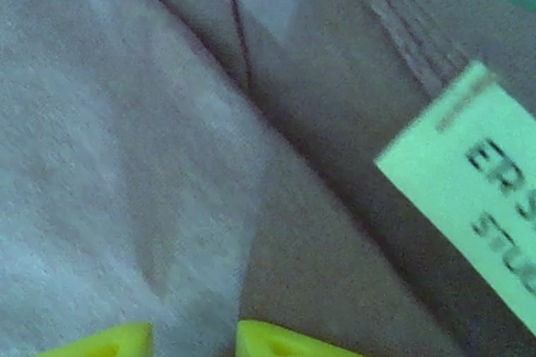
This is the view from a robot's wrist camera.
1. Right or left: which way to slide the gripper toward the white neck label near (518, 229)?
Aligning the TCP with the white neck label near (518, 229) requires a shift to the right.
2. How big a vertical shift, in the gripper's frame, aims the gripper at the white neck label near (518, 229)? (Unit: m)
In the wrist view, the vertical jog that puts the tool tip in line with the white neck label near (518, 229) is 0.03 meters up.
